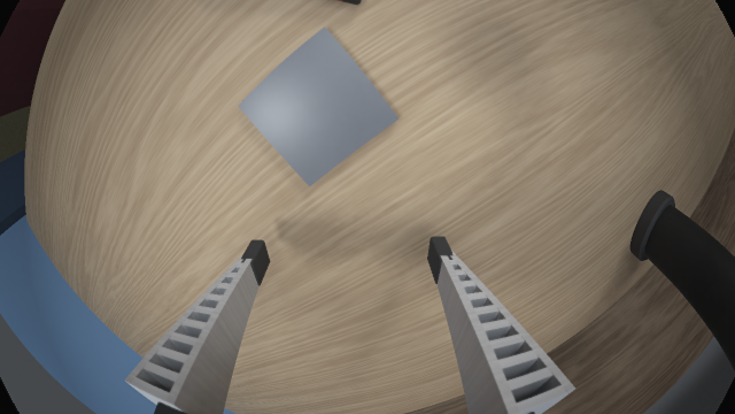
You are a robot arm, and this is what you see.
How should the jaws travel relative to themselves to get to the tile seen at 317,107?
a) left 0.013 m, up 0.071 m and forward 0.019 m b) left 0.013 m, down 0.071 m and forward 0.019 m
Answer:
a
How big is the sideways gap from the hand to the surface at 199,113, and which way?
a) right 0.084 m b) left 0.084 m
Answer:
b
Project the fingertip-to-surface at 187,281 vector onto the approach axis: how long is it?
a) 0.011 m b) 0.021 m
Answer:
b
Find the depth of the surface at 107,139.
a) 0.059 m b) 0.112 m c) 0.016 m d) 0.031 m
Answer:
b
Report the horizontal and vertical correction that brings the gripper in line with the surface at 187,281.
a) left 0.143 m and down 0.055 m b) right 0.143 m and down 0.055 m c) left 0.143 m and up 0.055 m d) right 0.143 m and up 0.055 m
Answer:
a
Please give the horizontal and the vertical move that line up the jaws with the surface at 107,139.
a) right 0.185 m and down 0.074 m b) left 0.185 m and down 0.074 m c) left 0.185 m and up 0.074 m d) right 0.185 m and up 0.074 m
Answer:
c
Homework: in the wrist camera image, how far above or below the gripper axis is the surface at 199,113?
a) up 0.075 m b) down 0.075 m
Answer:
a
